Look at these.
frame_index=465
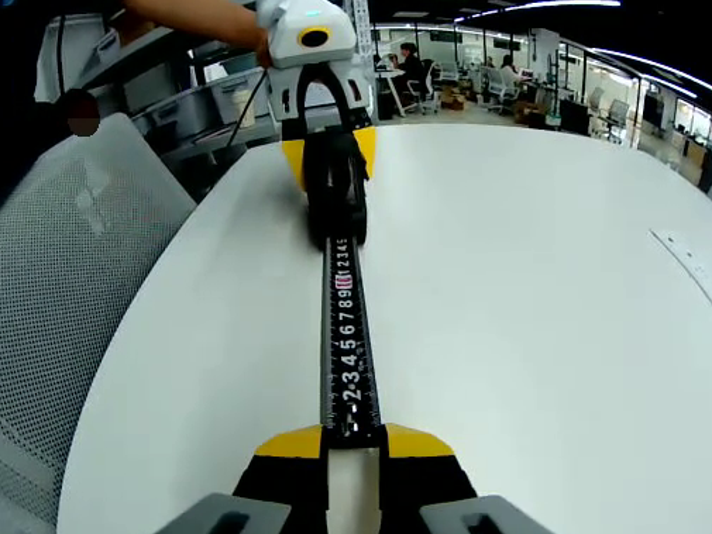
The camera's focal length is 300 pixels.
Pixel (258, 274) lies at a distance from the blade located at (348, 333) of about 10.7 cm.
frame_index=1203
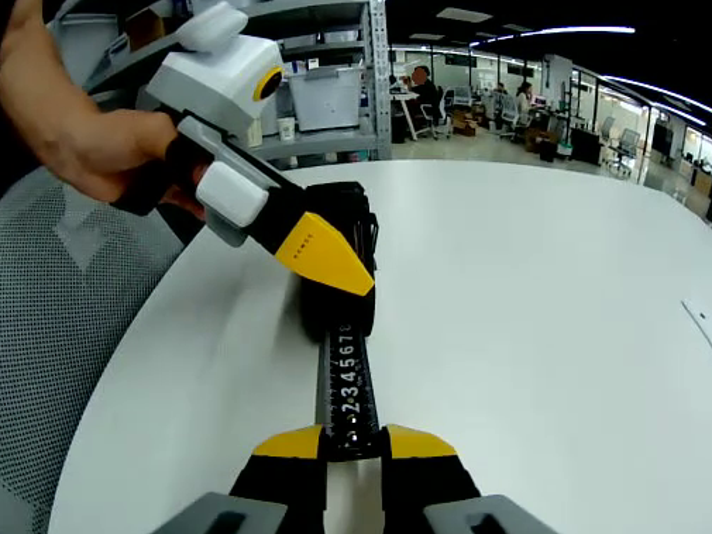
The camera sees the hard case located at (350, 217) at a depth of 18.0 cm.
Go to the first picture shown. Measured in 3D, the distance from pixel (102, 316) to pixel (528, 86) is 541.4 cm.
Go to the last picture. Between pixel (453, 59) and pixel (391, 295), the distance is 642.4 cm.
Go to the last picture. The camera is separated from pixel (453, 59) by 469.2 cm.
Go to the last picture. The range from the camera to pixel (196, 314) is 22.5 cm.
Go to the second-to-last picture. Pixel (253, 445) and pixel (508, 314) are 16.6 cm apart.
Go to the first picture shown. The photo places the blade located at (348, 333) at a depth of 16.0 cm.
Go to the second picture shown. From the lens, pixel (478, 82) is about 475.0 cm away.
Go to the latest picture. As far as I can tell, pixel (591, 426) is 11.5 cm from the camera.
